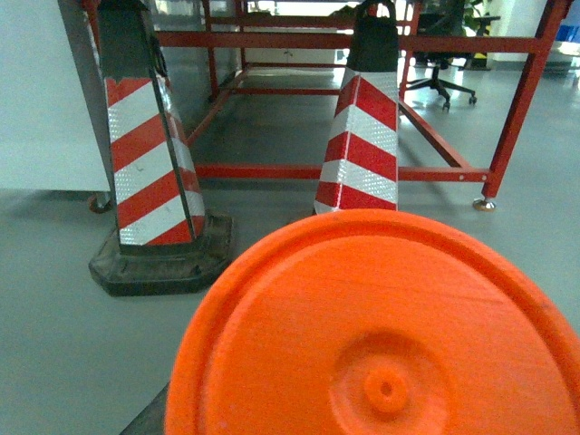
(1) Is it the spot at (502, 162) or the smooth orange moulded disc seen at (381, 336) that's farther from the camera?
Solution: The spot at (502, 162)
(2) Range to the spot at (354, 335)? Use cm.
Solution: 7.7 cm
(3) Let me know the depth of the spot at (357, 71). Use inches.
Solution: 33.1 in
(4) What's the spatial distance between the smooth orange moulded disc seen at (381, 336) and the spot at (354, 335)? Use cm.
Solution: 0.5 cm
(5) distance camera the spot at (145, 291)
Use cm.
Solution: 92.5 cm
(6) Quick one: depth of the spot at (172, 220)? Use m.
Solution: 0.922 m
